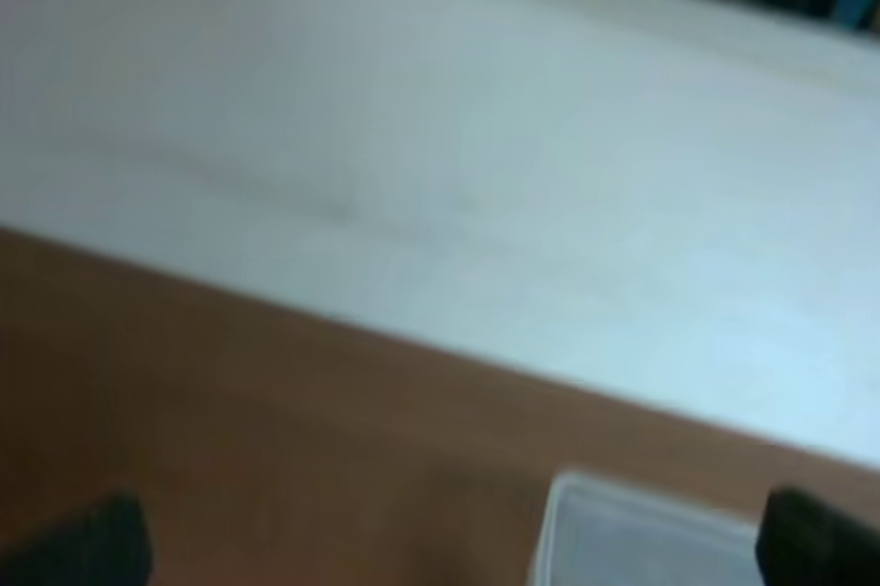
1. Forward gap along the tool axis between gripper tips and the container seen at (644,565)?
It's 10.2 inches.
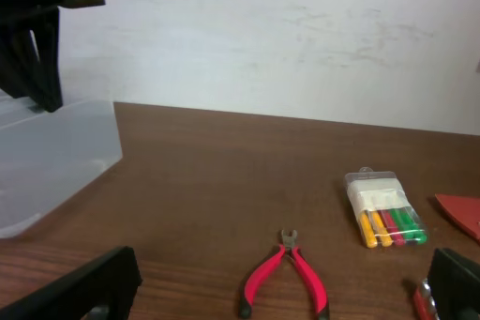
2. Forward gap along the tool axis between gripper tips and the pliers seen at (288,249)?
It's 6.6 inches.
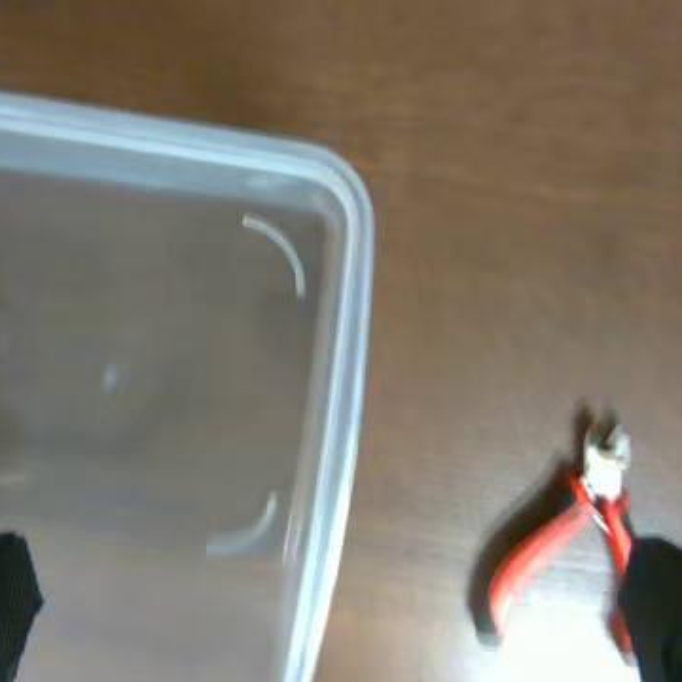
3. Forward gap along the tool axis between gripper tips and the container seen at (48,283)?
It's 6.9 inches.
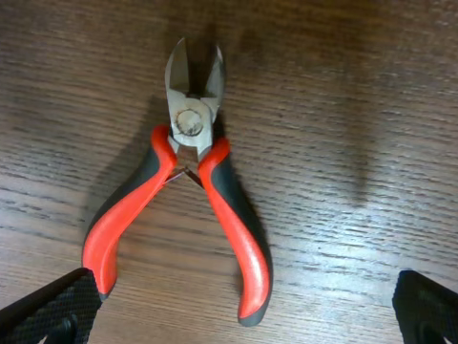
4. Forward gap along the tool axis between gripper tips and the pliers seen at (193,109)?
It's 0.7 inches.
